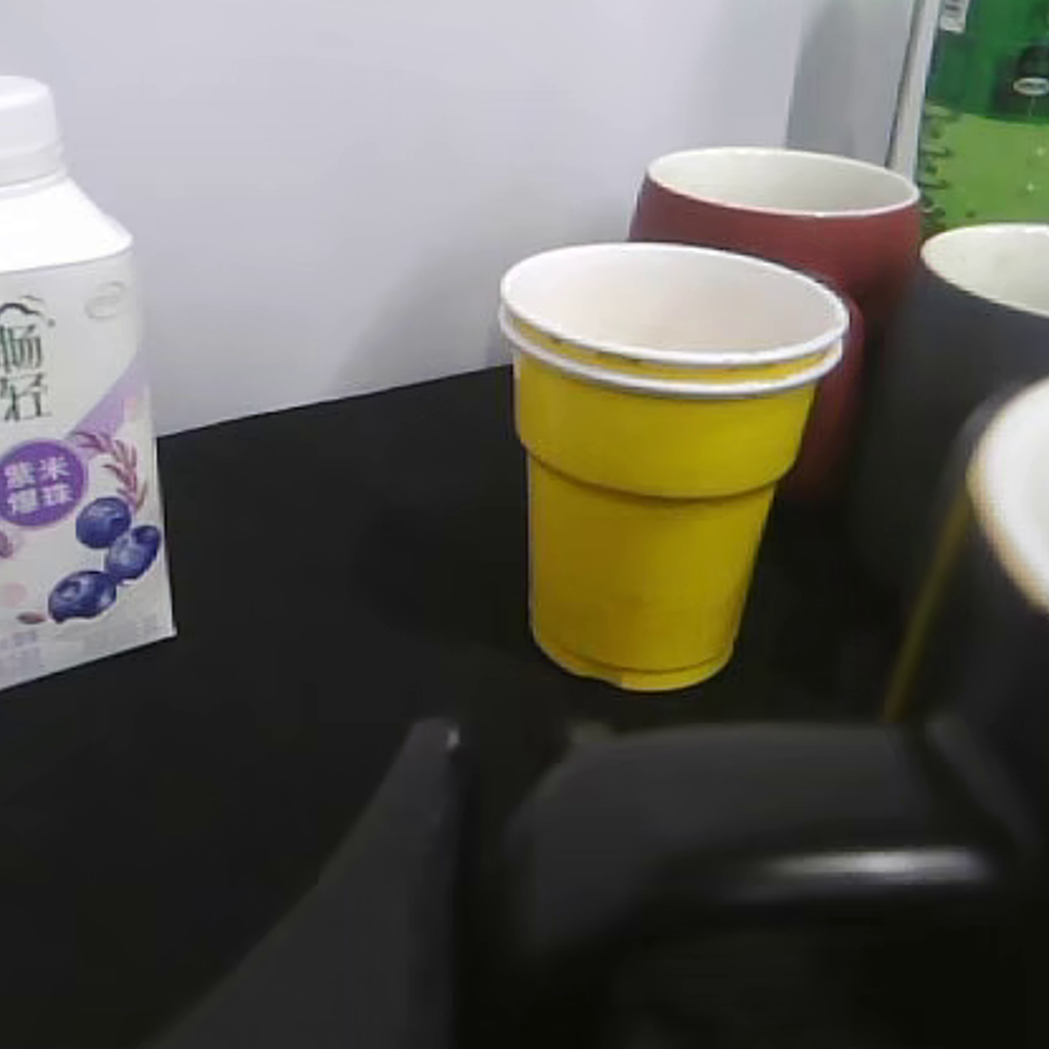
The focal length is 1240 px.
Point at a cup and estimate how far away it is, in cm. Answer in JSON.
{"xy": [668, 362], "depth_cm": 23.9}
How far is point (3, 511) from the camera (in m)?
0.25
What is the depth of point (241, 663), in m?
0.28
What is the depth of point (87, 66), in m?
0.34
